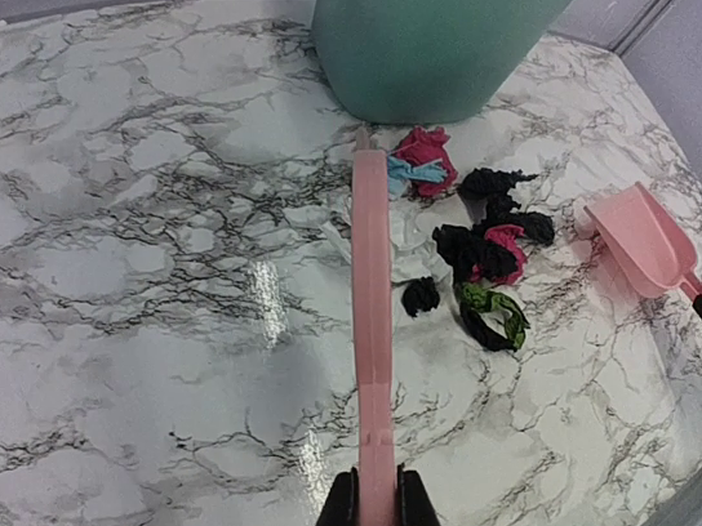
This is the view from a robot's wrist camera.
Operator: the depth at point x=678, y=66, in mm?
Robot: 635 mm
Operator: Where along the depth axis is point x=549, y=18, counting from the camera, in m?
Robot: 0.319 m
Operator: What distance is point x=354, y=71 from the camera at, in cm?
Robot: 36.8 cm
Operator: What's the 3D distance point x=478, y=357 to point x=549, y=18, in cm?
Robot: 30.7 cm
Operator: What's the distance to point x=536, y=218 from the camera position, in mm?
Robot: 417 mm
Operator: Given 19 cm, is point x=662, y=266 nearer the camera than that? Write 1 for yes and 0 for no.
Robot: 0
